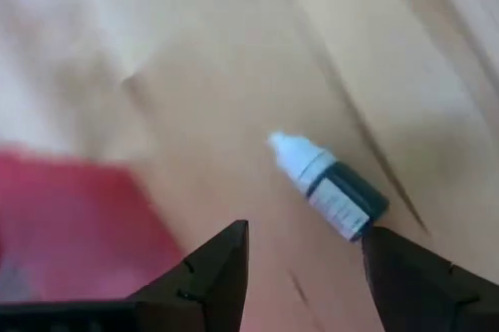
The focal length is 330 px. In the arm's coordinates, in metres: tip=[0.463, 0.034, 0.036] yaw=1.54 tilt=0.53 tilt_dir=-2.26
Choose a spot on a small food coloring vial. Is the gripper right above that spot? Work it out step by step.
Small food coloring vial: pixel (329, 187)
Going straight down, the gripper lands at: (326, 227)
Gap right in the image ≈ 0.006 m
Gap up in the image ≈ 0.017 m
Image right, in the arm's axes = (cos(yaw), sin(yaw)) = (cos(1.54), sin(1.54)) = (0.031, 1.000)
Image up, in the arm's axes = (-sin(yaw), cos(yaw)) = (-1.000, 0.031)
Move = gap right × image right + gap up × image up = 0.006 × (0.031, 1.000) + 0.017 × (-1.000, 0.031) = (-0.017, 0.007) m
New position = tip + move = (0.463, 0.034) + (-0.017, 0.007) = (0.446, 0.041) m
Length of the move = √((-0.017)² + 0.007²) = 0.018 m
Lined up (within 0.02 m)? 0.018 < 0.02, so yes
